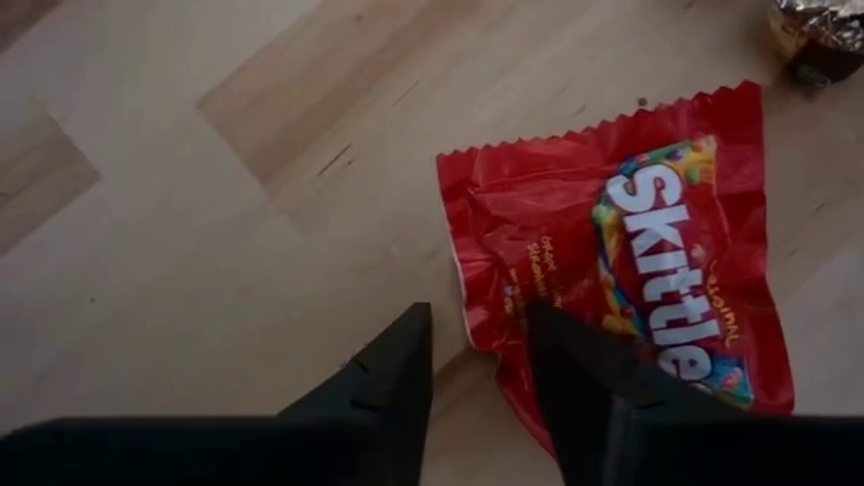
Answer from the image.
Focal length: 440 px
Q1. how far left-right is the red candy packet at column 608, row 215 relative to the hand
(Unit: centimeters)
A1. right by 3.0

